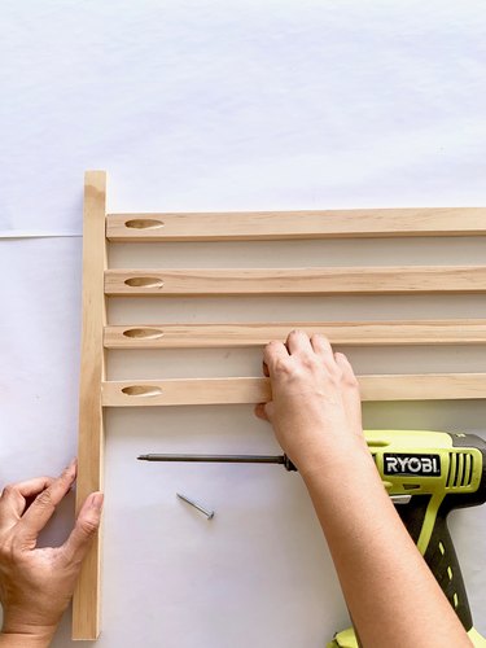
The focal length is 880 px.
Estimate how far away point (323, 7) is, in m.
0.831
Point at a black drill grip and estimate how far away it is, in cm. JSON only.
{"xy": [439, 552], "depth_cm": 74.7}
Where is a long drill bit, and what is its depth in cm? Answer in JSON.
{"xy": [224, 459], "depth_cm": 76.9}
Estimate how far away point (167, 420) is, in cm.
79.3
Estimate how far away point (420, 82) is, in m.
0.825
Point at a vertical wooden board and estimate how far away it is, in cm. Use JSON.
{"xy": [92, 393], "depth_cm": 77.5}
